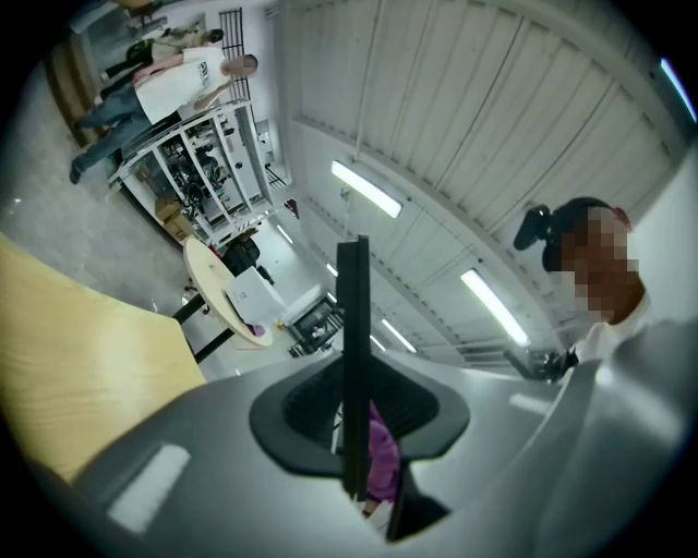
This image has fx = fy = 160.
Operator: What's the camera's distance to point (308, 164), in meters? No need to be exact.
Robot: 3.0 m.
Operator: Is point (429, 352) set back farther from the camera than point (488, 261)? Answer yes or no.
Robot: Yes.
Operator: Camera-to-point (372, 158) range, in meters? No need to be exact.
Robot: 1.7 m.
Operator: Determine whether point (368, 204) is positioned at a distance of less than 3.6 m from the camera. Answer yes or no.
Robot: Yes.
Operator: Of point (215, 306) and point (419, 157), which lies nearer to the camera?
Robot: Point (215, 306).
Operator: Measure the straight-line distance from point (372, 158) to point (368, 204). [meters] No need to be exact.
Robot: 0.9 m.
